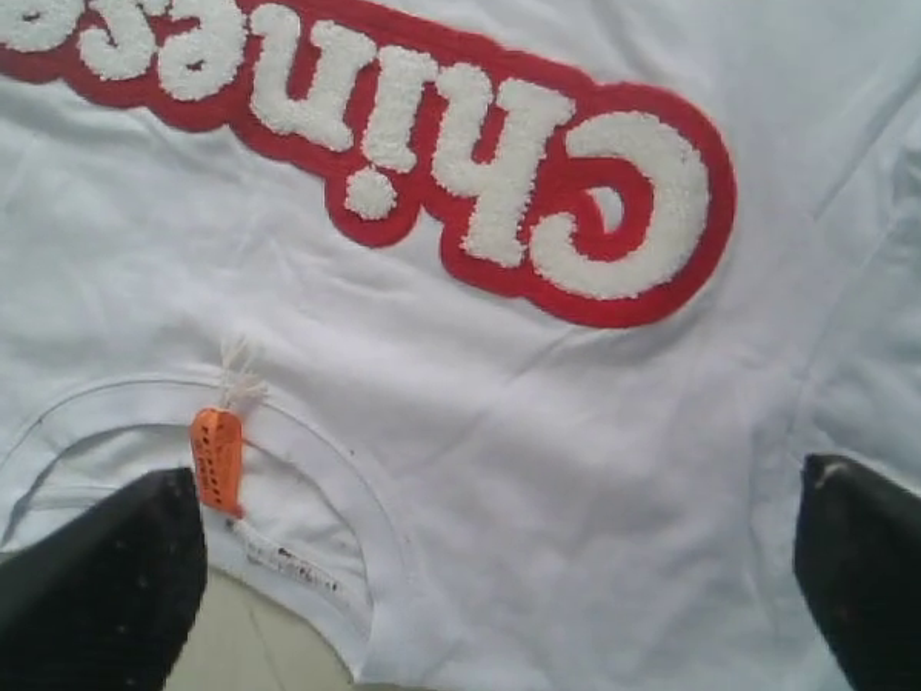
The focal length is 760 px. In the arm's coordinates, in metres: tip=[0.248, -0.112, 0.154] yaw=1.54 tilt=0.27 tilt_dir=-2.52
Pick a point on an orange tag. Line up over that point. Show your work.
Orange tag: at (217, 459)
Going straight down, the gripper lands at: (567, 336)
Offset right in the image ≈ -0.136 m
Offset up in the image ≈ -0.051 m
Image right, in the arm's axes = (cos(yaw), sin(yaw)) = (cos(1.54), sin(1.54)) = (0.031, 1.000)
Image up, in the arm's axes = (-sin(yaw), cos(yaw)) = (-1.000, 0.031)
Move = offset right * image right + offset up * image up = -0.136 * (0.031, 1.000) + (-0.051) * (-1.000, 0.031) = (0.047, -0.138) m
New position = tip + move = (0.248, -0.112) + (0.047, -0.138) = (0.295, -0.250) m
Distance to move = sqrt(0.047^2 + (-0.138)^2) = 0.146 m
Already lined up (within 0.02 m)? 0.146 >= 0.02, so no
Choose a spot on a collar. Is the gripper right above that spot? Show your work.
Collar: at (355, 505)
Going straight down, the gripper lands at: (567, 336)
Offset right in the image ≈ -0.084 m
Offset up in the image ≈ -0.072 m
Image right, in the arm's axes = (cos(yaw), sin(yaw)) = (cos(1.54), sin(1.54)) = (0.031, 1.000)
Image up, in the arm's axes = (-sin(yaw), cos(yaw)) = (-1.000, 0.031)
Move = offset right * image right + offset up * image up = -0.084 * (0.031, 1.000) + (-0.072) * (-1.000, 0.031) = (0.069, -0.086) m
New position = tip + move = (0.248, -0.112) + (0.069, -0.086) = (0.317, -0.198) m
Distance to move = sqrt(0.069^2 + (-0.086)^2) = 0.110 m
Lined up (within 0.02 m)? 0.110 >= 0.02, so no
